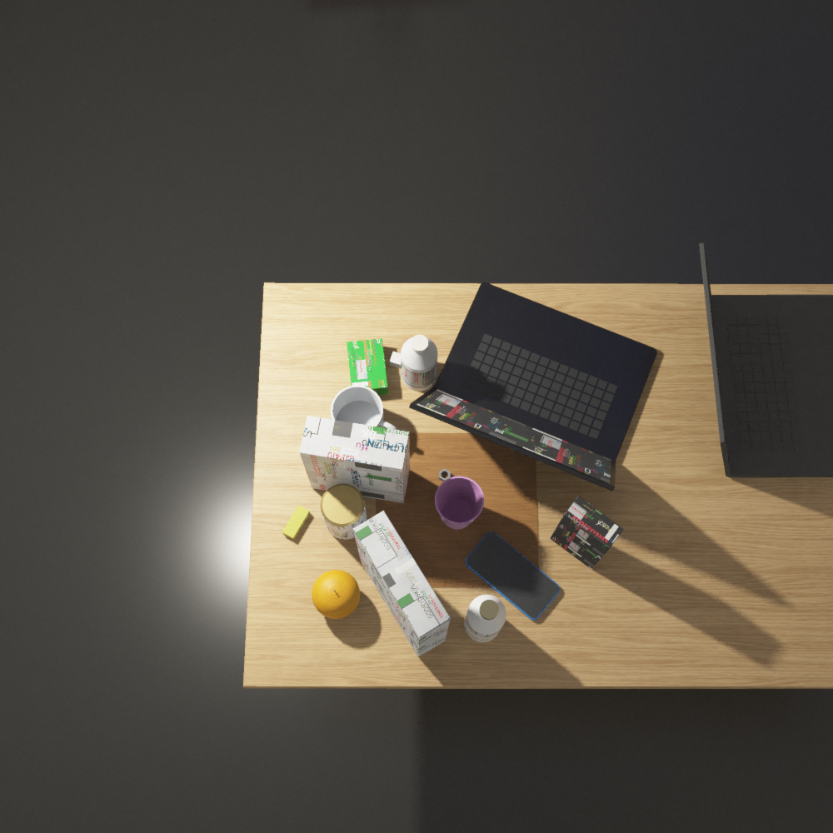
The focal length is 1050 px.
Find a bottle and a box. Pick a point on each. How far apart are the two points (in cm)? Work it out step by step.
Bottle: at (485, 618), depth ≈ 164.2 cm
Box: at (356, 457), depth ≈ 166.5 cm
Offset in the image plane ≈ 32.1 cm
Depth offset = 166.5 - 164.2 = 2.3 cm
Straight-line distance = √(offset in the image plane² + depth offset²) = √(32.1² + 2.3²) = 32.2 cm
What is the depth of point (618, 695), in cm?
252.8
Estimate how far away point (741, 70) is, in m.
3.101
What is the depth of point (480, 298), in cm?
198.4
